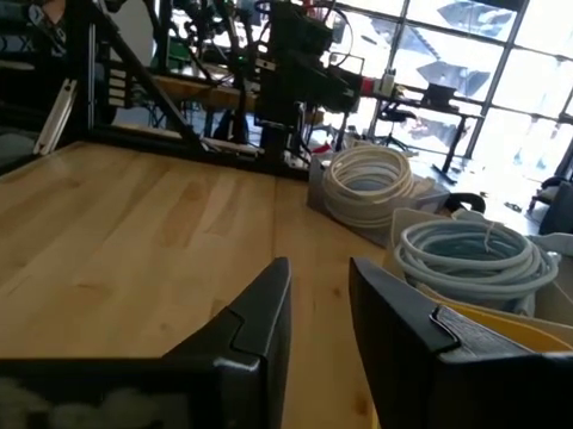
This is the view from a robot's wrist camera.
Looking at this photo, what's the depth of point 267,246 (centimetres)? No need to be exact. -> 49 cm
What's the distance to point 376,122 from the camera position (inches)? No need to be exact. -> 190 in
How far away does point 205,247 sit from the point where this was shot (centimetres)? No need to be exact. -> 45 cm
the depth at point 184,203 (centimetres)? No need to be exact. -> 55 cm
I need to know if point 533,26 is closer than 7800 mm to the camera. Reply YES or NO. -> YES
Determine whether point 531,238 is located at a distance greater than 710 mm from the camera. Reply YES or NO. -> NO
